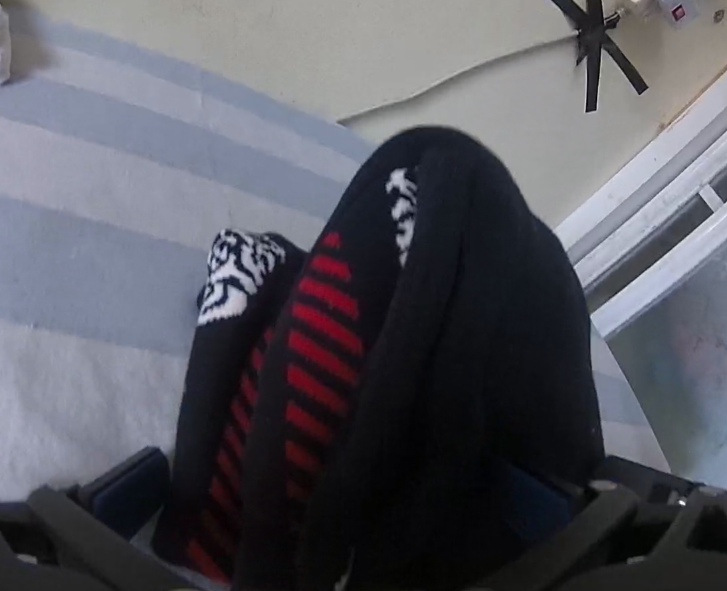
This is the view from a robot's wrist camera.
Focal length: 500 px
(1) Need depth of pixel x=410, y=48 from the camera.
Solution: 43.3 centimetres
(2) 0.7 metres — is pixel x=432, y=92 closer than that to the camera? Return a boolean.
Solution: true
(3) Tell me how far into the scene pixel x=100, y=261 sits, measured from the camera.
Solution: 17.7 centimetres
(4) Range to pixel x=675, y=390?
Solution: 57.4 centimetres
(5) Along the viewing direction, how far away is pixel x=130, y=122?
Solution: 25.2 centimetres
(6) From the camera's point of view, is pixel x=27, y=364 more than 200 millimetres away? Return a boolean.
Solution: false
